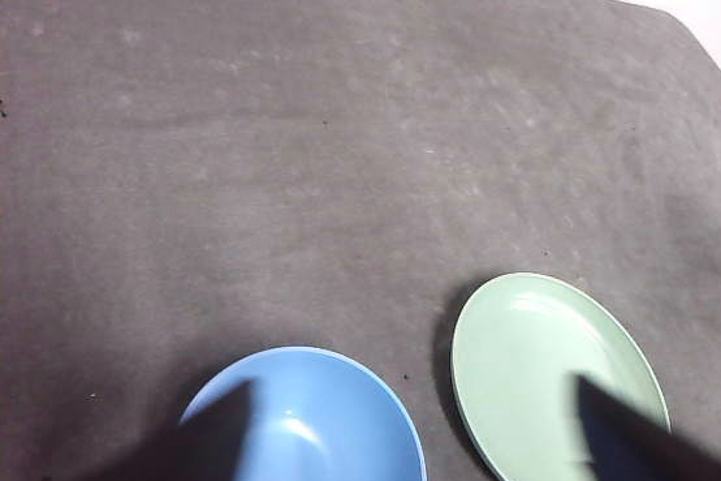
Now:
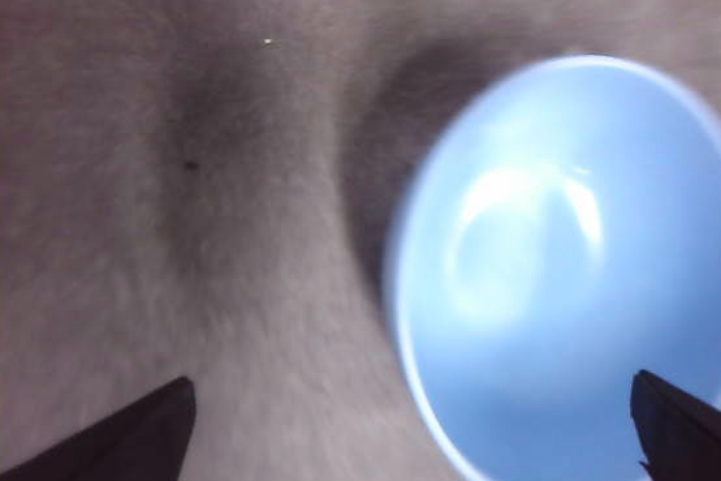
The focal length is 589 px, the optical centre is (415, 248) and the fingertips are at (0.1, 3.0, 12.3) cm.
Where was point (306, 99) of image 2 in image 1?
[120, 421]
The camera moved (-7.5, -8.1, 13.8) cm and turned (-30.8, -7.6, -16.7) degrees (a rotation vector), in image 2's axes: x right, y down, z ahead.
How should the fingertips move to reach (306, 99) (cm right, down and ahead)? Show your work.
Match in image 1: (120, 421)
Lens distortion: small
With the camera's turn undone = (120, 421) rotated by (30.8, 7.6, 16.7) degrees = (217, 20)
Disparity in x = 217 - 306 = -89 px
Pixels from centre = 217 - 415 = -198 px
Depth = (focal length · move right - pixels from centre · move ahead) / disparity = (589 · (-7.5) - (-198) · 13.8) / (-89) = (-4417.5 - (-2732.4)) / (-89) = -1685.1 / (-89) = 18.9 cm
Right of the camera = (x - centre x) · depth / focal length = (306 - 415) · 18.9 / 589 = -3.5 cm
Down from the camera = (y - centre y) · depth / focal length = (99 - 248) · 18.9 / 589 = -4.8 cm
Offset = (right, down, depth) - fingertips = (-3.5, -4.8, 18.9) - (0.1, 3.0, 12.3) = (-3.6, -7.8, 6.6) cm
Between the fingers? no
